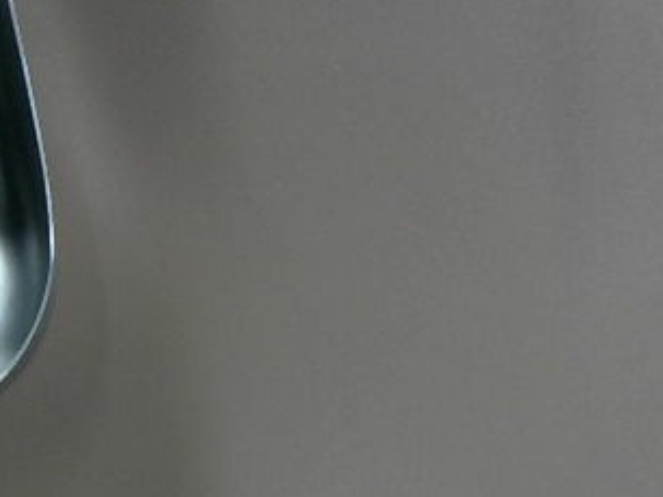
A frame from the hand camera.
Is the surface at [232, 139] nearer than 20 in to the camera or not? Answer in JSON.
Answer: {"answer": true}
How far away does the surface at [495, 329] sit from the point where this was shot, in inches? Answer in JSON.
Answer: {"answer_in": 12.0}
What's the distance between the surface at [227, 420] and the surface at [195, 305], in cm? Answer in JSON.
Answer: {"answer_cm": 3.7}
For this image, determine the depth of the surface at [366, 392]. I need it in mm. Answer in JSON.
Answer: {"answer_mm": 309}
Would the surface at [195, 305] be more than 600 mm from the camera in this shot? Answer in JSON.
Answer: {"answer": false}
